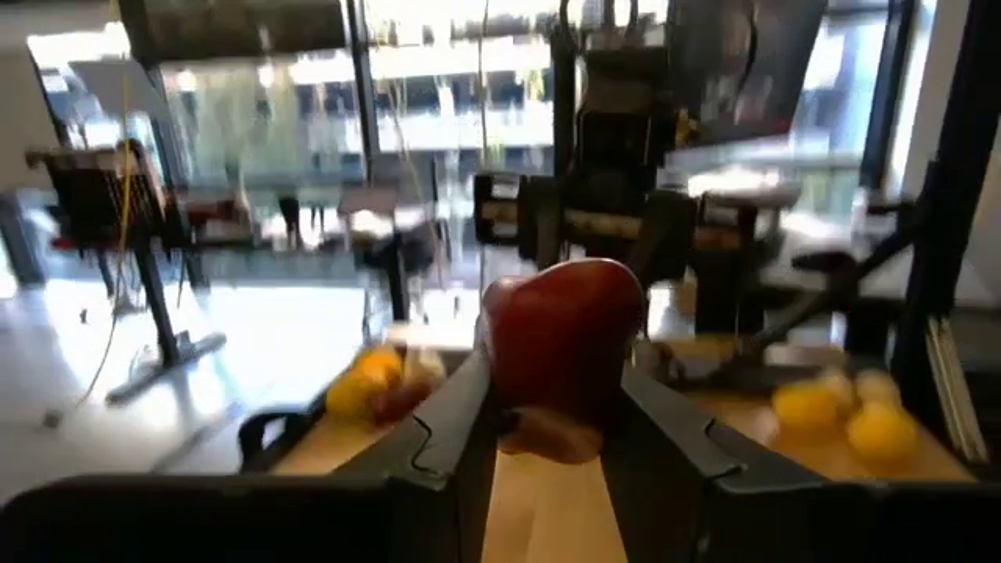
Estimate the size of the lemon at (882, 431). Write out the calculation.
True size ≈ 6.0 cm
Opposite edges: (882, 402), (882, 462)
Size in pixels = 462 − 402 = 60 px
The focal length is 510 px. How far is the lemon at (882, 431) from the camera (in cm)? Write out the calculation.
Depth = focal length × true size ÷ size in pixels = 510 × 6.0 ÷ 60 = 51.0 cm
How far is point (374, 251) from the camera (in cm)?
203.0
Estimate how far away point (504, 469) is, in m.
0.53
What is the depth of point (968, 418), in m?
0.54
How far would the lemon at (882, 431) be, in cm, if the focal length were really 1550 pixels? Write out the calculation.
Depth = focal length × true size ÷ size in pixels = 1550 × 6.0 ÷ 60 = 155.0 cm
